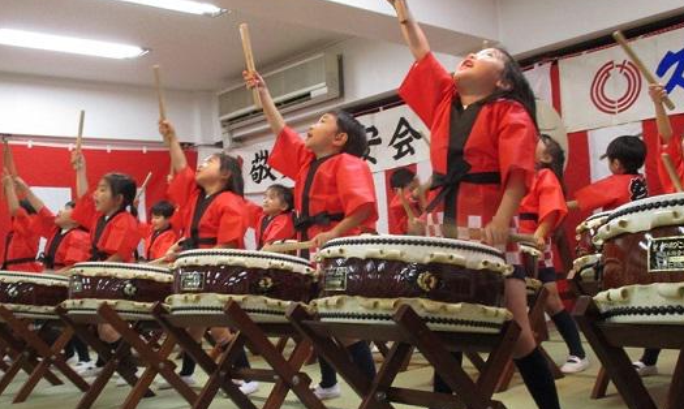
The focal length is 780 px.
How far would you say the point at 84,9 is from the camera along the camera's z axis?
534cm

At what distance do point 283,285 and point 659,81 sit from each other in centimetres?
296

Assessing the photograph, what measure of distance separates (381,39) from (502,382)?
3198mm

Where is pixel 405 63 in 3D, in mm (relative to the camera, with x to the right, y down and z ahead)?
(486, -1076, 5946)

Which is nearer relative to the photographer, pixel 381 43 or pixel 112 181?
pixel 112 181

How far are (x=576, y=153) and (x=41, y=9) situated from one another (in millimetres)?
3661

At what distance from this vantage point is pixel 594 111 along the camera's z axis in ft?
15.6

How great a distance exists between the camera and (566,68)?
495 cm

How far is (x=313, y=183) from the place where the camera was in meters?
2.97

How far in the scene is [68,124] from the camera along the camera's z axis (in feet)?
23.6

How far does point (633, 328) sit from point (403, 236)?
0.59 metres

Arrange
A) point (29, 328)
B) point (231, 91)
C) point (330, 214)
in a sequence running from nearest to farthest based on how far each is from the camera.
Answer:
point (330, 214) → point (29, 328) → point (231, 91)

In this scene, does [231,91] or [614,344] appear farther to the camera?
[231,91]

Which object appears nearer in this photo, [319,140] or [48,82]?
[319,140]

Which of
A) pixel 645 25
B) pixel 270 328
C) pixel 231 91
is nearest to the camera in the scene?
pixel 270 328

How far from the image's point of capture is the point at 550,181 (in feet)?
11.2

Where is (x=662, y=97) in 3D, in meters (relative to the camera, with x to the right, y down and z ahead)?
(1.34, -0.45, 3.26)

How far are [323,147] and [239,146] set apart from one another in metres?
4.77

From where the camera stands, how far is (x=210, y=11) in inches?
218

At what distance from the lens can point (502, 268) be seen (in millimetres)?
1803

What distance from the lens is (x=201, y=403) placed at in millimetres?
2515

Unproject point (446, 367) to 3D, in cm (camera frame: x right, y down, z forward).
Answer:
(23, 36, 174)

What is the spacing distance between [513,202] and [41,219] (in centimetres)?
433
